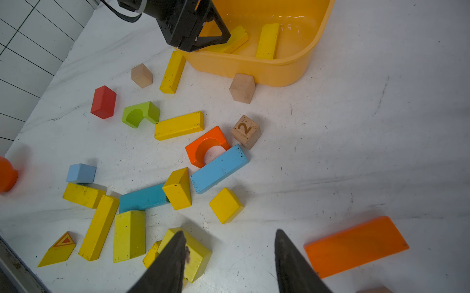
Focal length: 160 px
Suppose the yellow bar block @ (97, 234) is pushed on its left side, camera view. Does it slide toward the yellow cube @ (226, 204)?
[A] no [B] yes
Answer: B
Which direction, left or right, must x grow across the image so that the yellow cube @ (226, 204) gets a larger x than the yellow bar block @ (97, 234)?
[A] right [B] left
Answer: A
